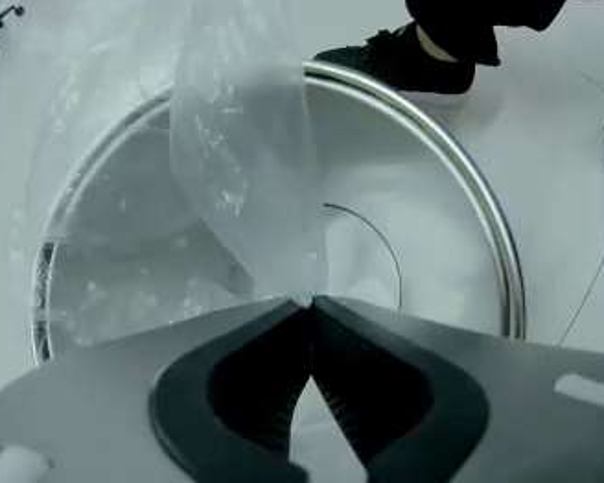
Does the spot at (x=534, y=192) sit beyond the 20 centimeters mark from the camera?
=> Yes
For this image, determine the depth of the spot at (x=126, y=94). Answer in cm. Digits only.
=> 54.5
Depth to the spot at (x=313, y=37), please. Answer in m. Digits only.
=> 0.484
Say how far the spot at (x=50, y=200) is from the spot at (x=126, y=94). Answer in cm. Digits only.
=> 31.7
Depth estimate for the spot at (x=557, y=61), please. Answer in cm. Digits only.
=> 37.0
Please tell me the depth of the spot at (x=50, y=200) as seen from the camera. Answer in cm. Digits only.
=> 53.8
